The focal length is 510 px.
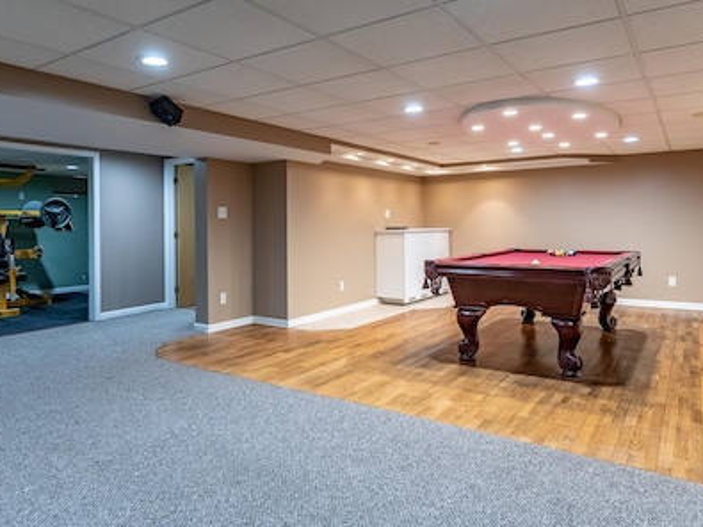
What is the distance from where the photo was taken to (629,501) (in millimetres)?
2302

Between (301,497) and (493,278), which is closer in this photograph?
(301,497)

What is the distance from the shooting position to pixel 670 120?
4.97 m

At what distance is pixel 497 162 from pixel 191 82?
5.58 metres

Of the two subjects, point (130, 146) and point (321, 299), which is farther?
point (321, 299)

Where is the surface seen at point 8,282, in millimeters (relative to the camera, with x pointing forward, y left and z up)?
(7351, 5079, -262)

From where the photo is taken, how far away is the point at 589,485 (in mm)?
2434

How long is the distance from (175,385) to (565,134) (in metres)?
4.38

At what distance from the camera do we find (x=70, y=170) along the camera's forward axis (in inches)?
339

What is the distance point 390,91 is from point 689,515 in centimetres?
299

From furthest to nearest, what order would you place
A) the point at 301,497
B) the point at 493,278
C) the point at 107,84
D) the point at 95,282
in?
the point at 95,282 > the point at 493,278 > the point at 107,84 > the point at 301,497

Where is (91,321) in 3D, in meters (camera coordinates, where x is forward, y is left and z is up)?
(6.44, 3.32, -0.72)

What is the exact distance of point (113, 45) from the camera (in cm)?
271

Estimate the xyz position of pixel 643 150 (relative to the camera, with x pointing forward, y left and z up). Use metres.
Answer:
(6.98, -3.92, 1.55)

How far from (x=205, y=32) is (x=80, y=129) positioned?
6.76ft

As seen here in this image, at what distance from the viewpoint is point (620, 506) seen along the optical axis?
226 centimetres

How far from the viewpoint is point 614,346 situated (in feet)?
16.9

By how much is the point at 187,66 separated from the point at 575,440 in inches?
124

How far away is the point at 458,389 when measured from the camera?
12.6 feet

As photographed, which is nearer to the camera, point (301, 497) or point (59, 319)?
point (301, 497)

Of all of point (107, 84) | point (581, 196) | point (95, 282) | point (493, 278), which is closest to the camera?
point (107, 84)

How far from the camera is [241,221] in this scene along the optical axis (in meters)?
6.27

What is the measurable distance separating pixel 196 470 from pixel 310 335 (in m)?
3.17
